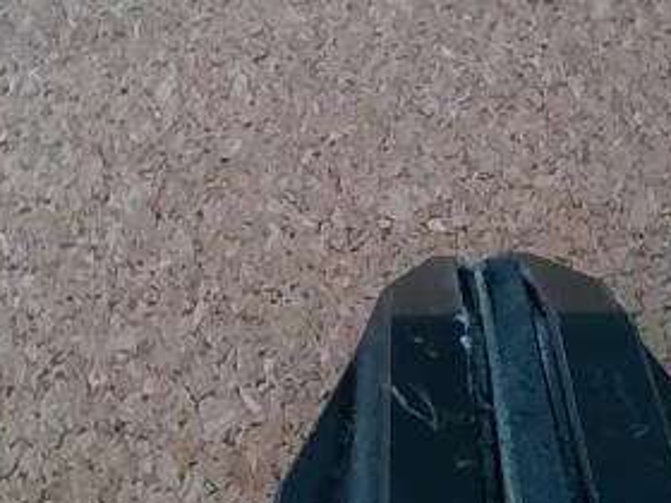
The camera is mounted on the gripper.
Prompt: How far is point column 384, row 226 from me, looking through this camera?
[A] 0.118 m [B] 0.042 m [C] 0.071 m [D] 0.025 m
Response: A

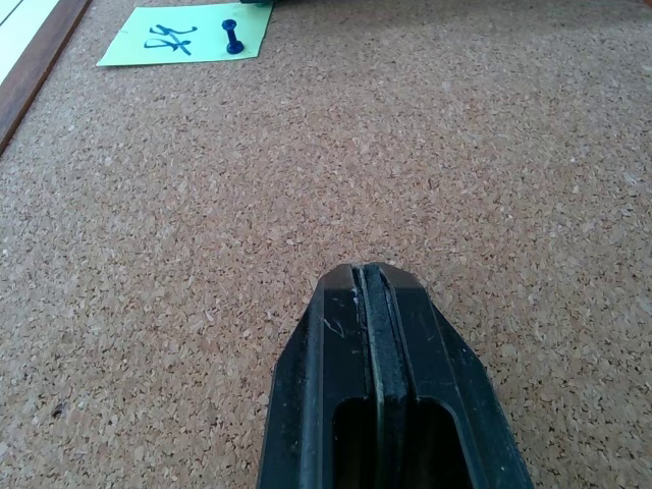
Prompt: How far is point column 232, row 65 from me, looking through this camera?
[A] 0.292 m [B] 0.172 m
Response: B

